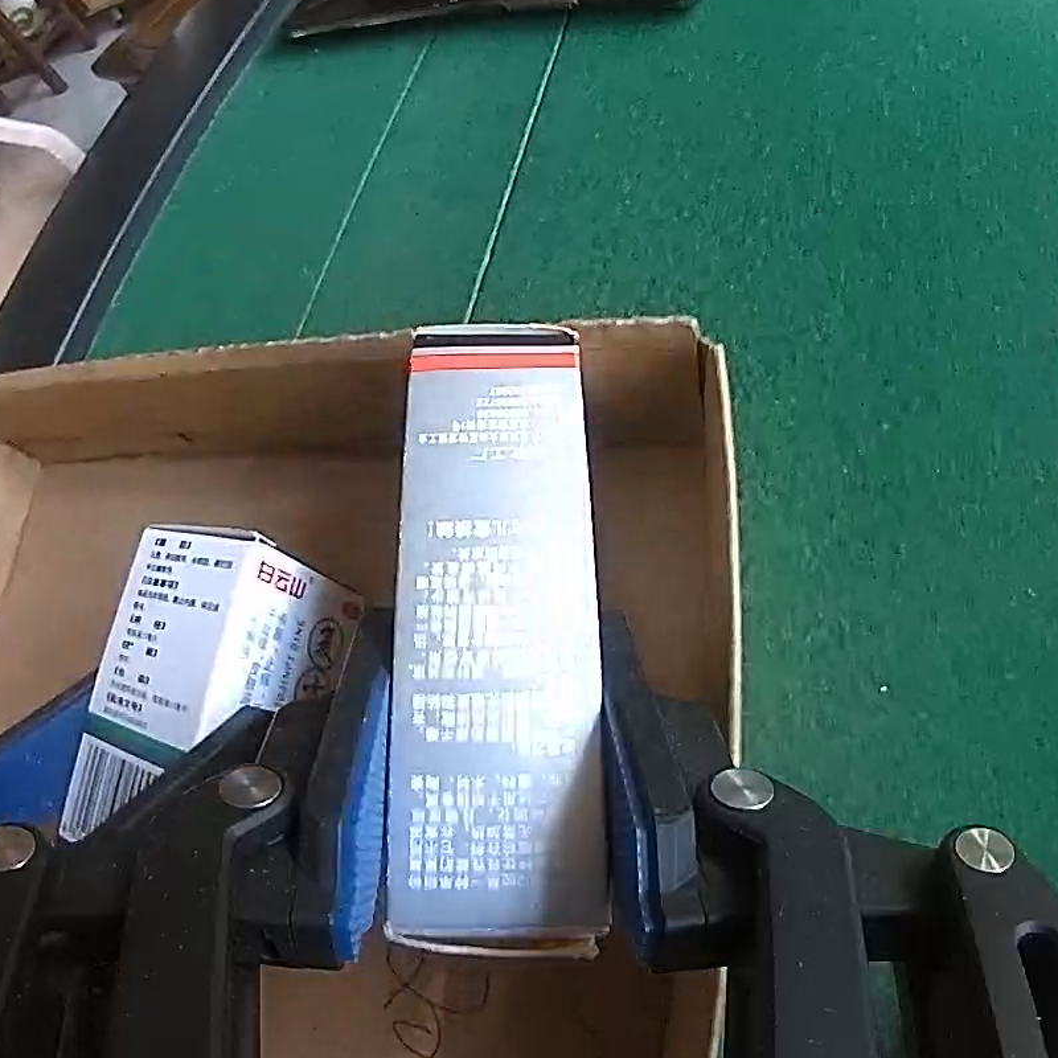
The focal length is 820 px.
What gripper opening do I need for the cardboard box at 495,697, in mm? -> 26 mm
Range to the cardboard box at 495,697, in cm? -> 9.7 cm
